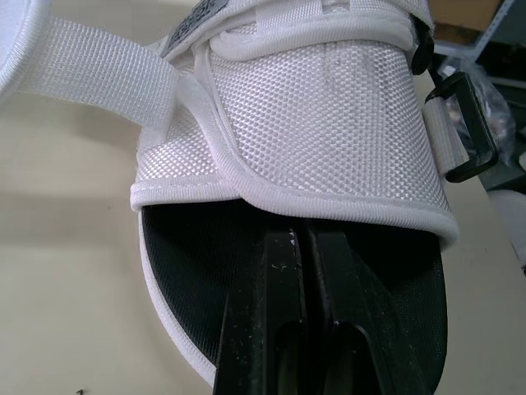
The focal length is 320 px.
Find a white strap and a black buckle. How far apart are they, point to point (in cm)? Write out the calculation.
White strap: at (85, 65), depth ≈ 8.8 cm
Black buckle: at (459, 85), depth ≈ 10.1 cm
Offset in the image plane ≈ 11.2 cm
Depth offset = 10.1 - 8.8 = 1.3 cm
Straight-line distance = √(offset in the image plane² + depth offset²) = √(11.2² + 1.3²) = 11.3 cm
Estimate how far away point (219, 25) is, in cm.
10.8
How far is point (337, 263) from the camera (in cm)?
6.8
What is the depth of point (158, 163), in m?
0.102
